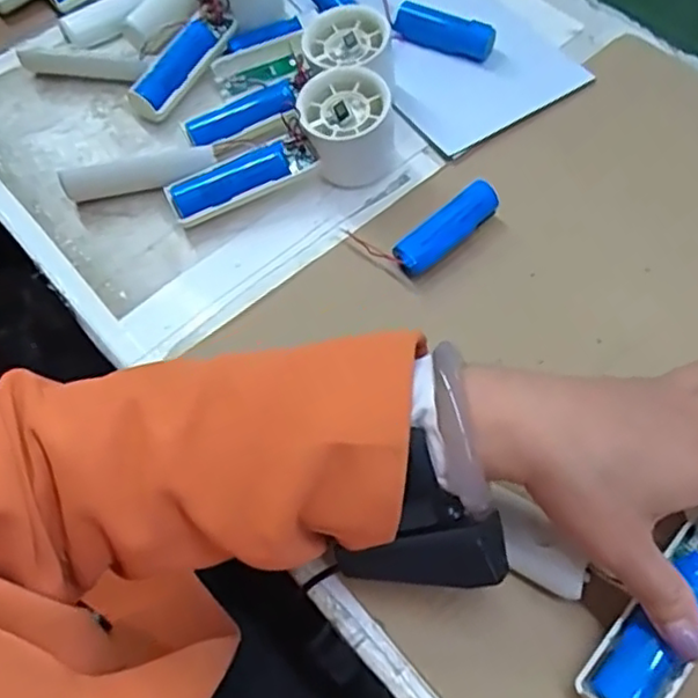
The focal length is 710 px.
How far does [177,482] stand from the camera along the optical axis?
28.5 centimetres

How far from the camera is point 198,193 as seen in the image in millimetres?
443

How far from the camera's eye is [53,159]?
1.606 ft

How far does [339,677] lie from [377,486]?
24.6 cm

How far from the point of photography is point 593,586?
1.083ft

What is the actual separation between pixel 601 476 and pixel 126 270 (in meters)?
0.304

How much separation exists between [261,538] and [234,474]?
0.030m

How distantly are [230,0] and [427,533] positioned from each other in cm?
39.1

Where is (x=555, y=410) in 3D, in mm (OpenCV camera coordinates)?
(81, 24, 279)

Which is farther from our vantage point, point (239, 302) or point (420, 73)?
point (420, 73)

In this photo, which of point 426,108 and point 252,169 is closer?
point 252,169

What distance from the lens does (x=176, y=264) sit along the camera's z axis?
17.54 inches

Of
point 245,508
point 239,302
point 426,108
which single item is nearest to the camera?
point 245,508

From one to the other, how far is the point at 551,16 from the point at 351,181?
22.3cm

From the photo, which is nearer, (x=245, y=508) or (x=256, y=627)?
(x=245, y=508)

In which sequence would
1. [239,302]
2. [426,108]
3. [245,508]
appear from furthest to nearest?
1. [426,108]
2. [239,302]
3. [245,508]

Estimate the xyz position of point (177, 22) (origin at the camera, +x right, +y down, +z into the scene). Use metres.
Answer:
(-0.126, -0.241, 0.519)

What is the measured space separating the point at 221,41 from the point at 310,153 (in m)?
0.130

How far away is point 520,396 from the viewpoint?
0.281m

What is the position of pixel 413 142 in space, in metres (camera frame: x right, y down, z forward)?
(0.044, -0.140, 0.478)

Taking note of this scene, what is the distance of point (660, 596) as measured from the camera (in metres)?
0.293

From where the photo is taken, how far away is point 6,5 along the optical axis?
1.815ft

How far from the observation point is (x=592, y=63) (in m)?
0.507
